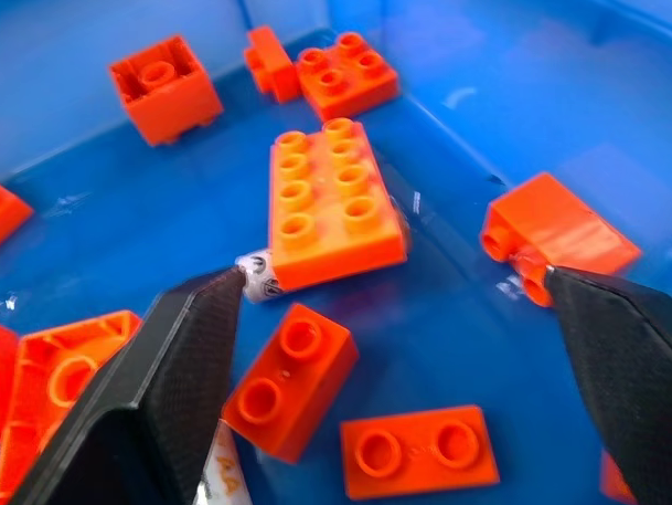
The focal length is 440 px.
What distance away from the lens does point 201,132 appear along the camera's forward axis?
0.187 metres

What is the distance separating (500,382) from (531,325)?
19 mm

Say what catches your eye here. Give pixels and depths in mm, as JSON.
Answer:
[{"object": "large flat brick", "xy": [331, 202], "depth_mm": 131}]

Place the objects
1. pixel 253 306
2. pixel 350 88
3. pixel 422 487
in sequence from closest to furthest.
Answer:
pixel 422 487 → pixel 253 306 → pixel 350 88

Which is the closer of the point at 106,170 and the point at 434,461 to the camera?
the point at 434,461

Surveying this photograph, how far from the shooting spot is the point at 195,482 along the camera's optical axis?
0.229 ft

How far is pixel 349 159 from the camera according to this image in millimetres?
139

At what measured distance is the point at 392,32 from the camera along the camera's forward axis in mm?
171

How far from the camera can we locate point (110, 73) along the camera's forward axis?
175mm

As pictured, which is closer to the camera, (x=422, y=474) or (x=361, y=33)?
(x=422, y=474)

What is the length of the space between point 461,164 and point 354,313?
0.069 meters

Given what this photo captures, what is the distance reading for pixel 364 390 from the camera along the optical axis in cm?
11.7

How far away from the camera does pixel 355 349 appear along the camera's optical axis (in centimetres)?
11.9

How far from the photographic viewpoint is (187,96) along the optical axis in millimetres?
172

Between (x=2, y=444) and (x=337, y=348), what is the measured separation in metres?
0.084

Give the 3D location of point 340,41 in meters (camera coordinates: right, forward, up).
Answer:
(0.002, 0.185, 0.090)

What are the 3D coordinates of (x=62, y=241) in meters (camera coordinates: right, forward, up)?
(-0.106, 0.165, 0.004)

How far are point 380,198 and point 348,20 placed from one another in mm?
111
